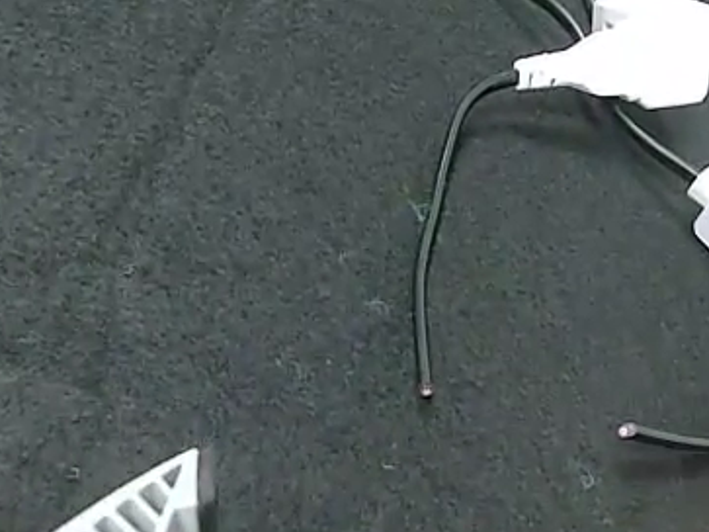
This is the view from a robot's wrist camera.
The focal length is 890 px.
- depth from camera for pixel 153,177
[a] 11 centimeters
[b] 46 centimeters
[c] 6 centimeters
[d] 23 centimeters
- d
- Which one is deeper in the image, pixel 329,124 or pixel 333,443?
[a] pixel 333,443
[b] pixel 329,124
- b
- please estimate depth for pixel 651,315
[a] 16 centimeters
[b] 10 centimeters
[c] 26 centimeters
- c
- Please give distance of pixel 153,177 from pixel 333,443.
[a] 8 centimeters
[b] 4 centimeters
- a
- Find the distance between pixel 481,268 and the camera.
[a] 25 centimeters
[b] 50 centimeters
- a
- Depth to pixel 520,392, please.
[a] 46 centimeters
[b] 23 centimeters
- b
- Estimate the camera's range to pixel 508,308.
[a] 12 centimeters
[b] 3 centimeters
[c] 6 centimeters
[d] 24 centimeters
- d
